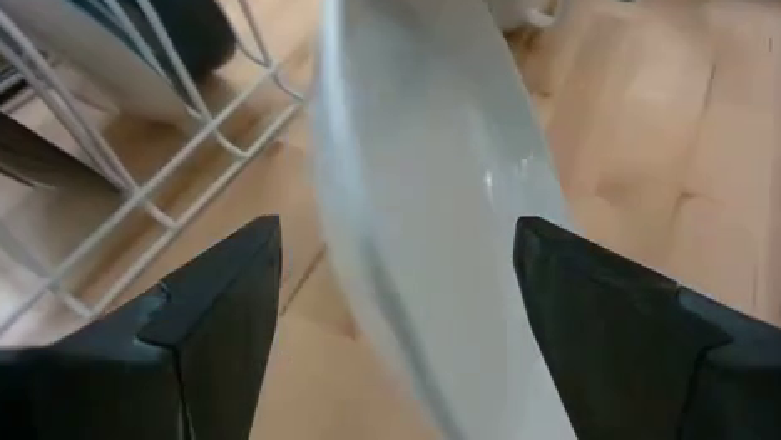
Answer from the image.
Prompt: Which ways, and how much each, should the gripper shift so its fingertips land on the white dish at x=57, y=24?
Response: 16.9 cm to the left, 1.7 cm up, 19.7 cm forward.

